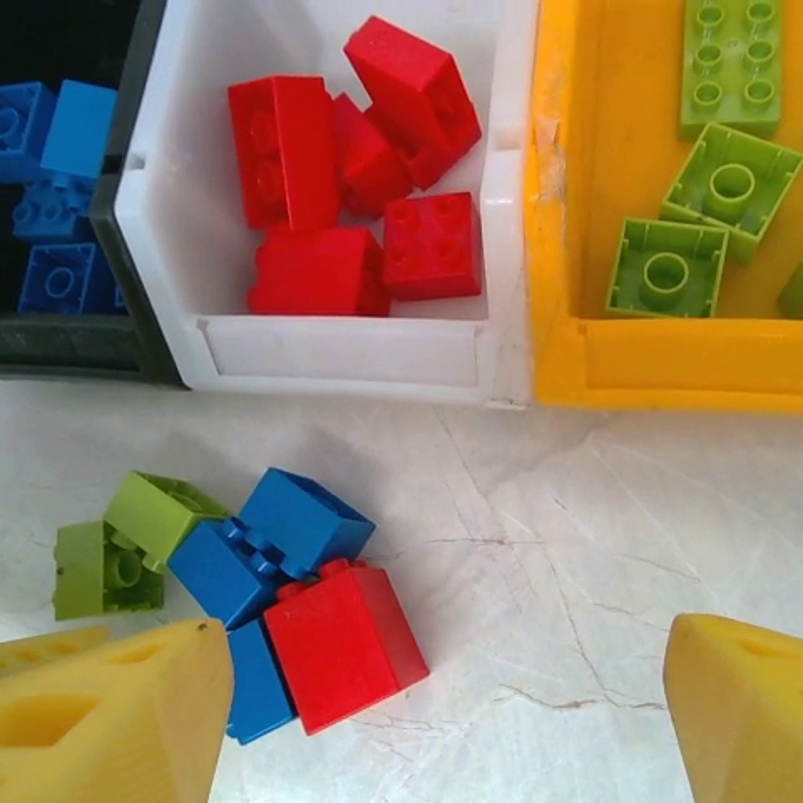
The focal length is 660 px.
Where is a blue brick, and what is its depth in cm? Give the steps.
Location: (263, 706)
Endpoints: (230, 633), (264, 732)
Apparent size = √((264 − 230)² + (732 − 633)²) = 105 px
Actual size ≈ 3.1 cm
Depth = focal length × actual size / apparent size = 660 × 3.1 / 105 = 19.5 cm
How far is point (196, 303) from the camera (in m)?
0.217
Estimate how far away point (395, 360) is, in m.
0.200
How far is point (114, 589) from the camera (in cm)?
22.3
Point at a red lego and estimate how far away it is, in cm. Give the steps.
Location: (348, 653)
Endpoints: (316, 584), (369, 705)
Apparent size = √((369 − 316)² + (705 − 584)²) = 132 px
Actual size ≈ 3.8 cm
Depth = focal length × actual size / apparent size = 660 × 3.8 / 132 = 19.0 cm
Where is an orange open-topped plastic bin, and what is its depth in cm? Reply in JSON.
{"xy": [608, 154], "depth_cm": 23.8}
